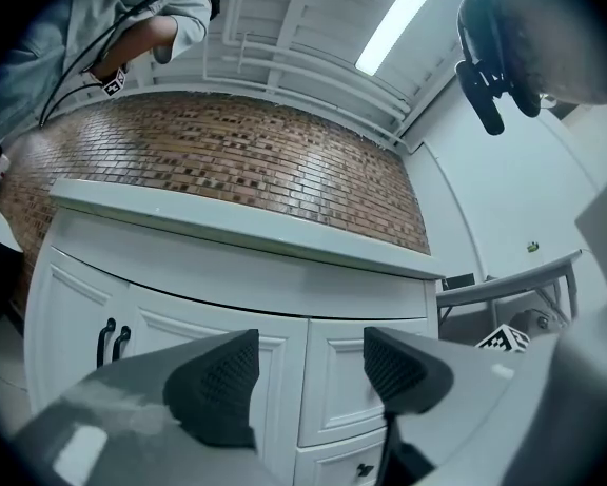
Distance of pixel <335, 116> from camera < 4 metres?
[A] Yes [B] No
A
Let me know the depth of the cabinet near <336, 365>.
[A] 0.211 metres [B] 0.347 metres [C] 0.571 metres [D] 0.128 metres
A
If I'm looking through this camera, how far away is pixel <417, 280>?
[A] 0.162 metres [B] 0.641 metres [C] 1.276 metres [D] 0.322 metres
D
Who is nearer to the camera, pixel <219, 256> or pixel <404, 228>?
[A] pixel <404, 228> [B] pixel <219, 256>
B
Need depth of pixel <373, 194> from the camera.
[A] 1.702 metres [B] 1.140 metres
B
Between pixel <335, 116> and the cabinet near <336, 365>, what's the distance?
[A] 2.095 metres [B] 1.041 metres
A
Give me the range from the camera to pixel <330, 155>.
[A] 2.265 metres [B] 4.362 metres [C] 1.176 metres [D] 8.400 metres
C
